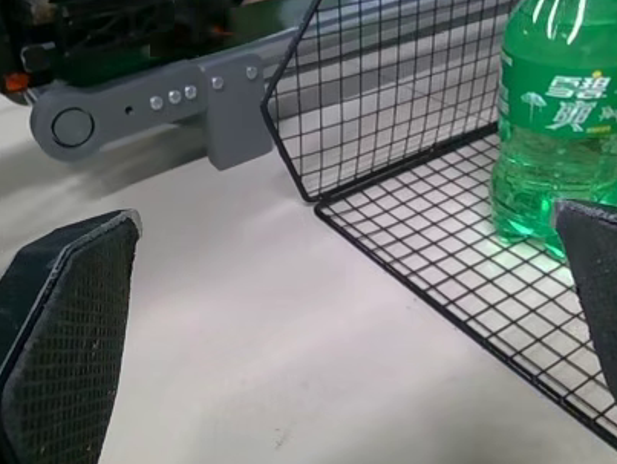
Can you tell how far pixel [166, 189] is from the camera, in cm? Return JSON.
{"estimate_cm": 37.4}
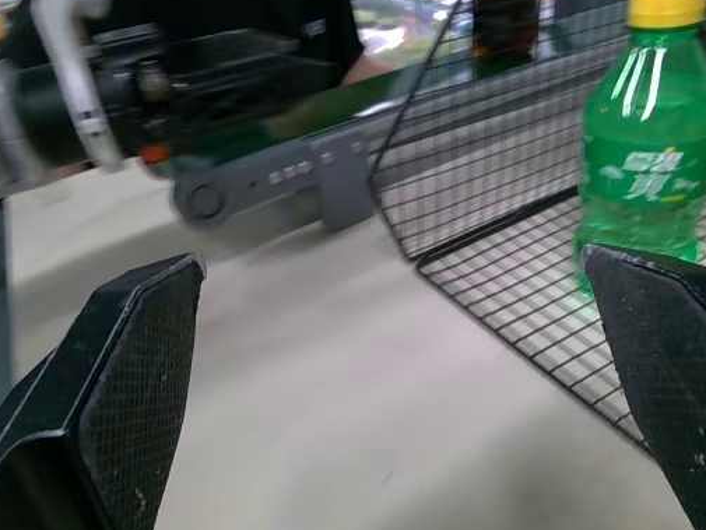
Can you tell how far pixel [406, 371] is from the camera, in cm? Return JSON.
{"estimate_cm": 28.4}
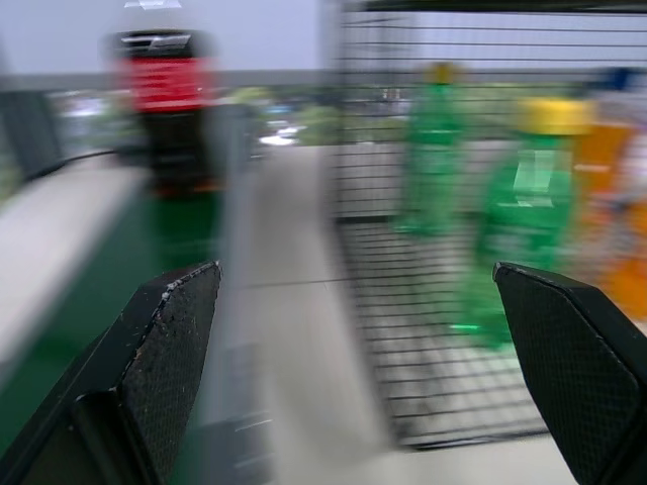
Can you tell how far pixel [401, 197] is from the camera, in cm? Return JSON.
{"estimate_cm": 39.8}
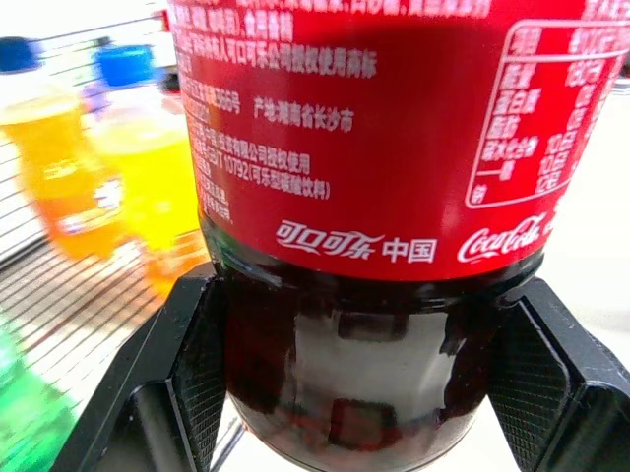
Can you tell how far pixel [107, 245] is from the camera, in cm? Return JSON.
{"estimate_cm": 29.8}
